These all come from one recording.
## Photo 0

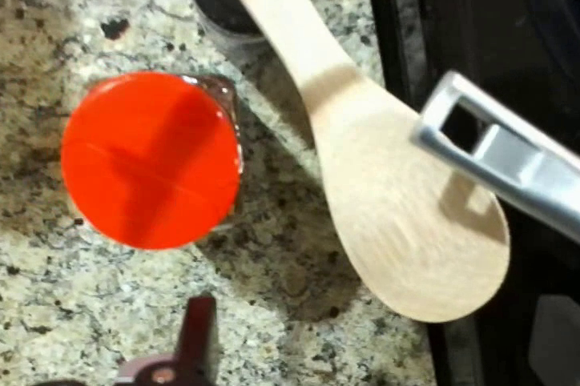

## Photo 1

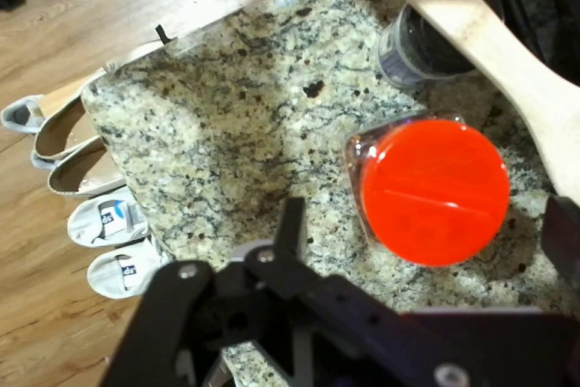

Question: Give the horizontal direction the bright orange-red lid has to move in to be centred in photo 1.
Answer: Left.

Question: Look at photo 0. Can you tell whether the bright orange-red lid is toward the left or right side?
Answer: Left.

